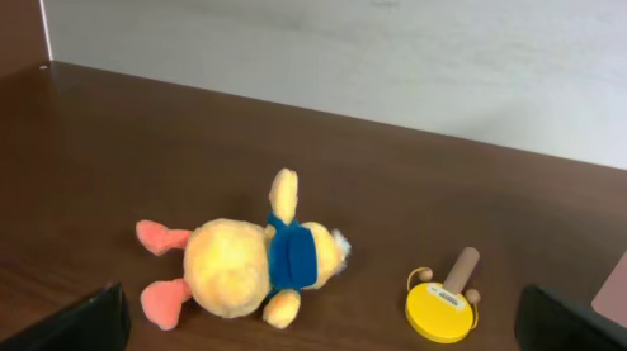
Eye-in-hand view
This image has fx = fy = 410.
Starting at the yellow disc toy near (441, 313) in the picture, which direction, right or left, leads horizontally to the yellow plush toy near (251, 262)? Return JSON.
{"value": "left"}
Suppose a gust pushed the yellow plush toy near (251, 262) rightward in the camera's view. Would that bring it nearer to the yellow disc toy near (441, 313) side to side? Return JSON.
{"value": "yes"}
